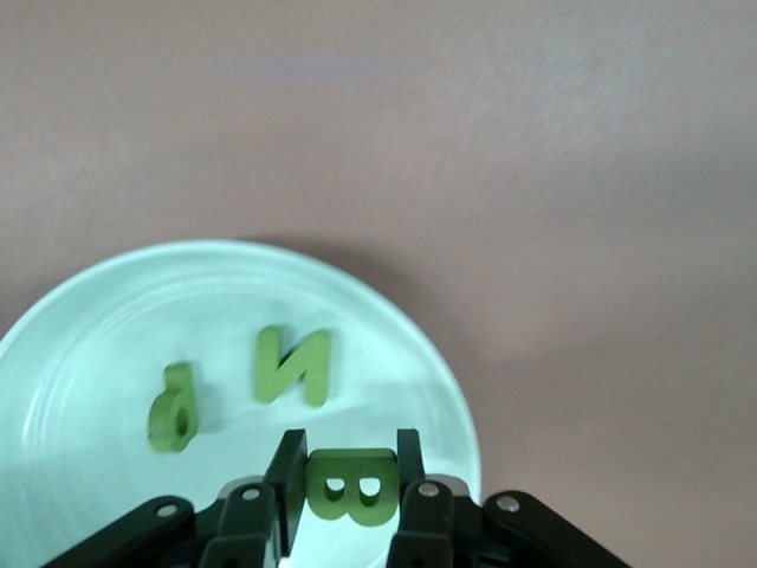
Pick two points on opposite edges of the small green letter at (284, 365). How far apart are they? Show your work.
True span ≈ 2.9 cm
Edges: (256, 364), (328, 369)
Apparent span = √((328 - 256)² + (369 - 364)²) = 72 px
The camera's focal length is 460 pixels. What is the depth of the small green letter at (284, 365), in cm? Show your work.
Depth = focal length × true span / apparent span = 460 × 2.9 / 72 = 18.5 cm
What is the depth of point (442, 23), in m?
0.175
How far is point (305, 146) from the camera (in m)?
0.182
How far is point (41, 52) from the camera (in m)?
0.174
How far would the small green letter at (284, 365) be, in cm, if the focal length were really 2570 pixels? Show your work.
Depth = focal length × true span / apparent span = 2570 × 2.9 / 72 = 103.5 cm
